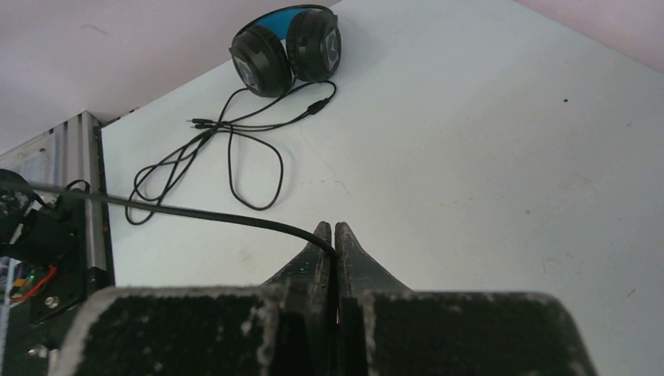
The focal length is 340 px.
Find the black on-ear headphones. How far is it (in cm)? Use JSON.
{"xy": [301, 23], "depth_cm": 45.9}
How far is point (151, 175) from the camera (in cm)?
51.2
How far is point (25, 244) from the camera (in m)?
0.405
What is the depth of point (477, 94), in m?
0.446
